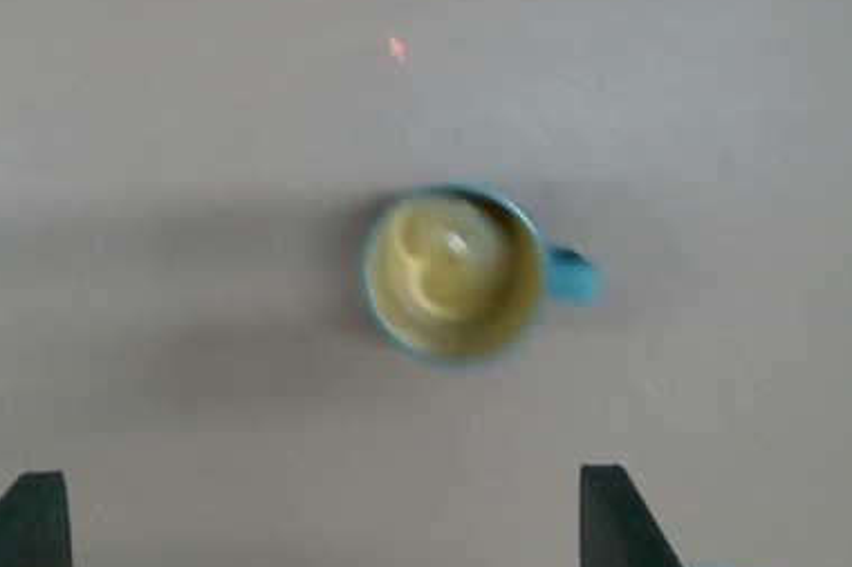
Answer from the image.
How far do I need to slide sideways to line up with the cup in cm? Just the number. Positive means right. -> 5.4
How far is it, along the gripper's heading, from the fingertips to the cup in cm? Just the number. -> 29.9
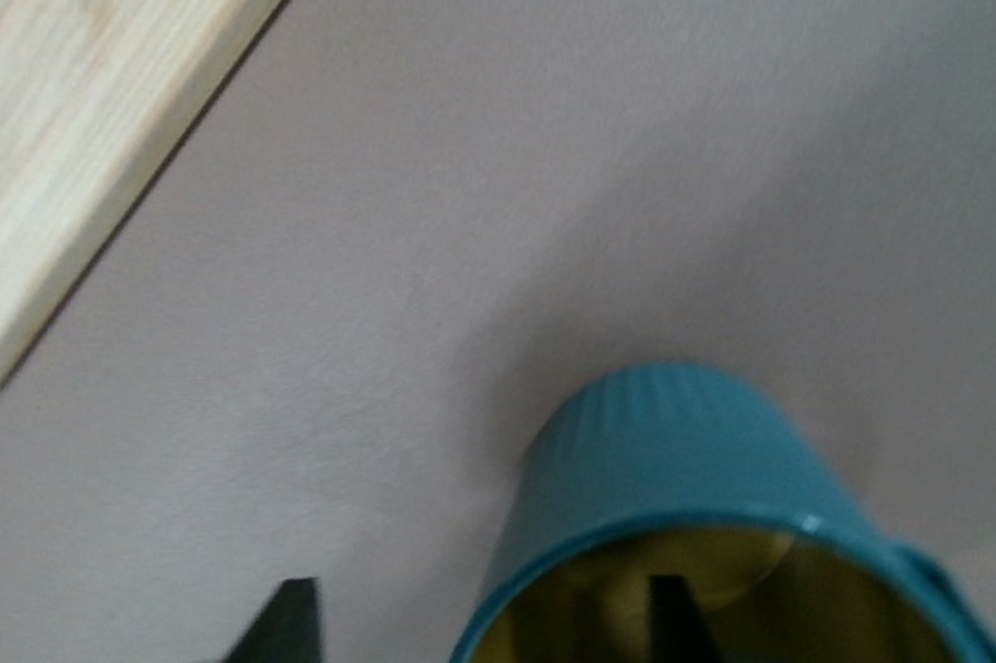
How far do I need to slide sideways to line up with the cutting board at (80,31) in cm? Just the number. Use signs: + is right. -> -9.8
How far is it, along the gripper's heading, from the fingertips to the cutting board in cm? Just the number. -> 2.8
